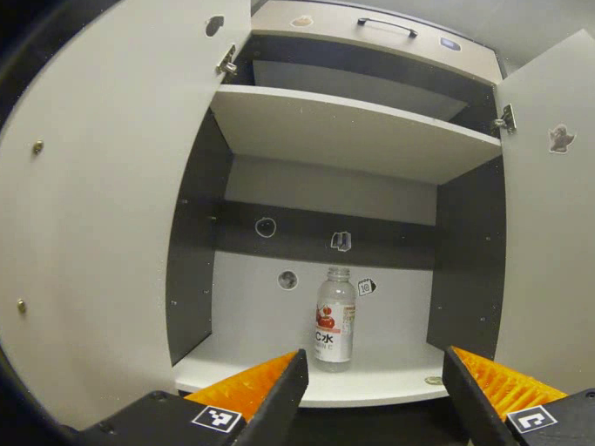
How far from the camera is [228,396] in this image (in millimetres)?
99

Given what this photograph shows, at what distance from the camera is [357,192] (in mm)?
586

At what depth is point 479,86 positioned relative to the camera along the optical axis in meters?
0.38

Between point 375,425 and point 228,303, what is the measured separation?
42.9cm

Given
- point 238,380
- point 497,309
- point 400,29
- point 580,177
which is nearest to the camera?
point 238,380

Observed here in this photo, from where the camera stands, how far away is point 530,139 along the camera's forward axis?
0.28 metres

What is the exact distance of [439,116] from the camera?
1.727 feet

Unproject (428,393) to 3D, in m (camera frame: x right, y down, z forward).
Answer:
(0.160, 0.271, 0.286)

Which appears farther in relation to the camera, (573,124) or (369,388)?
(369,388)

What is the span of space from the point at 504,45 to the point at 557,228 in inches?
21.14

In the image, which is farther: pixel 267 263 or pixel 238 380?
pixel 267 263

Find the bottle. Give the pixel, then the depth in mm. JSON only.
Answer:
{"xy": [335, 319], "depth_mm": 391}

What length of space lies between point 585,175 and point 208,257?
61.1 centimetres

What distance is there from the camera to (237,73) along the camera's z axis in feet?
1.28

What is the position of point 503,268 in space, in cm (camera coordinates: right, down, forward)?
(29.9, 7.9, 32.4)

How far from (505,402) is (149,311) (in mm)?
299

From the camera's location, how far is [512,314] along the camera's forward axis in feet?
0.92

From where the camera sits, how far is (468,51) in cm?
37.0
